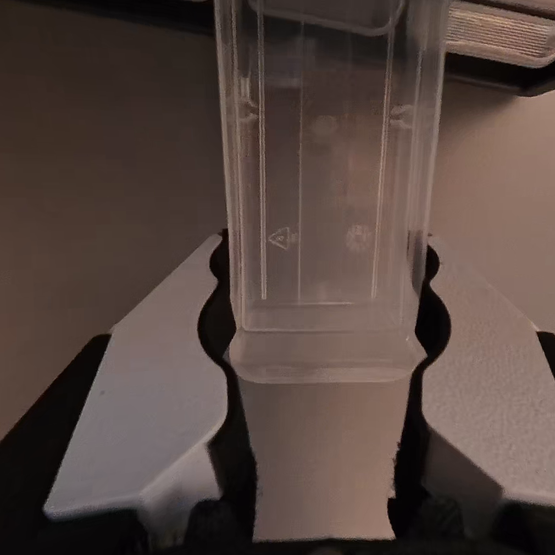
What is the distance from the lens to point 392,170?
0.432 feet

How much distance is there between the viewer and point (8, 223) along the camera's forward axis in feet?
0.73

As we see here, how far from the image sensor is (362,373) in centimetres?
13.2

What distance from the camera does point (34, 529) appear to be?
0.06 metres

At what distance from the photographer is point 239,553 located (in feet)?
0.18

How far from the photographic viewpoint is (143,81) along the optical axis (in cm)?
20.3

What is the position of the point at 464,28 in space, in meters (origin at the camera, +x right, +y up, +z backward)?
(0.064, 0.084, -0.138)

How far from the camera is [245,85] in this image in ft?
0.41

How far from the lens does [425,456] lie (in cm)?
7.0

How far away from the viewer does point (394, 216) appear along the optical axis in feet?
0.44
